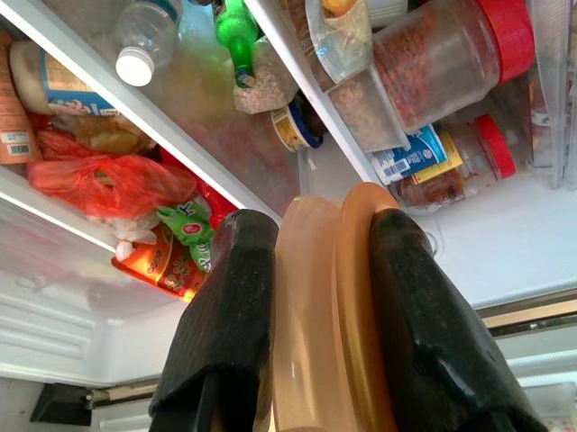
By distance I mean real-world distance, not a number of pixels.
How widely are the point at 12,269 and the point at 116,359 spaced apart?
0.27 m

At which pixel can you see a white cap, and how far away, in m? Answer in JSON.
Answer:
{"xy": [135, 67], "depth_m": 0.299}

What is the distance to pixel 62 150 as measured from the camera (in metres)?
0.44

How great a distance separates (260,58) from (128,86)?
27.9 centimetres

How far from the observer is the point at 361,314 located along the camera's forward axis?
6.8 centimetres

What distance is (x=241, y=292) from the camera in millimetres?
64

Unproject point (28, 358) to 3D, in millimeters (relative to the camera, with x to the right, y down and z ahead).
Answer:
(-447, 243, 622)

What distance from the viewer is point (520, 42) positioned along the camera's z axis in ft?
1.01

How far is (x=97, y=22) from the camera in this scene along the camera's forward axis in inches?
11.75

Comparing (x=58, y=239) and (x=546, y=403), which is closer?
(x=546, y=403)

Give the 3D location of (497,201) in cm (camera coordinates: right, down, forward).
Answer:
(27.6, -2.1, 48.7)

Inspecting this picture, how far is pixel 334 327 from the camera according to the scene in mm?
67

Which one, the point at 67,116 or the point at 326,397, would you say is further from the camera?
the point at 67,116

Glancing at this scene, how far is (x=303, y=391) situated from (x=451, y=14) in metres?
0.34

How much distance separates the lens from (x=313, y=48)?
28.4cm

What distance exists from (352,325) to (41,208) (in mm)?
478

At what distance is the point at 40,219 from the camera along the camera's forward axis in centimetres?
46.6

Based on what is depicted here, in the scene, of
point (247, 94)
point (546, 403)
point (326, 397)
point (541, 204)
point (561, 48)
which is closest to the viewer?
point (326, 397)
